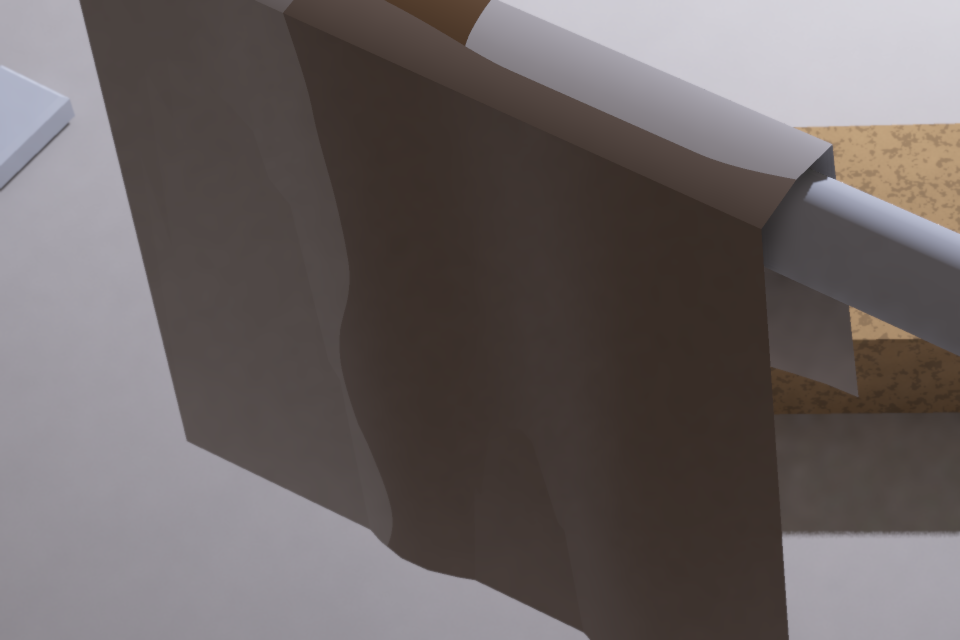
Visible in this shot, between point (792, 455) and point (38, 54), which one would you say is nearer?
point (792, 455)

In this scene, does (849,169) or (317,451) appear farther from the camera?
(849,169)

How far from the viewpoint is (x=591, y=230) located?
2.080 feet

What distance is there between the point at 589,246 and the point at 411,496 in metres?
0.14

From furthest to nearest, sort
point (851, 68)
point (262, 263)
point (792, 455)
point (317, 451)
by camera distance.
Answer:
1. point (851, 68)
2. point (792, 455)
3. point (317, 451)
4. point (262, 263)

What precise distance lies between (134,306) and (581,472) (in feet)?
0.82

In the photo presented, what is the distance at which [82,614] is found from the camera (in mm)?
846

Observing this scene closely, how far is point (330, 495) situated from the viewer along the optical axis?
2.602ft

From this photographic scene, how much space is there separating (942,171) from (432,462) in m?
0.20

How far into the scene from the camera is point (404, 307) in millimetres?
703

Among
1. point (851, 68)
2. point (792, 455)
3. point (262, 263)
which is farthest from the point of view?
point (851, 68)

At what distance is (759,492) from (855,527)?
172 mm

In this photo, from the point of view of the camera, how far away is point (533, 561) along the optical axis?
2.477 feet

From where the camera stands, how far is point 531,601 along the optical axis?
2.523 ft

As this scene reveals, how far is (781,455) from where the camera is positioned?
2.792 ft

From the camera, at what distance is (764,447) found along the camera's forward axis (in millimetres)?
653

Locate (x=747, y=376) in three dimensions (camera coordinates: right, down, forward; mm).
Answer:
(57, 12, 637)

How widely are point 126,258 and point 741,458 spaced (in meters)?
0.32

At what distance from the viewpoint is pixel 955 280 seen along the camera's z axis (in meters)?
0.58

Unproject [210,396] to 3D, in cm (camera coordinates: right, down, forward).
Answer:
(-7.1, 2.0, 79.5)

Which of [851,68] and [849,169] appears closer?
[849,169]

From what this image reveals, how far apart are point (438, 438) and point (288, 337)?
0.05 m

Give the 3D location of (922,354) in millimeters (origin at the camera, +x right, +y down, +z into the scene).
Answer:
(122, 10, 833)
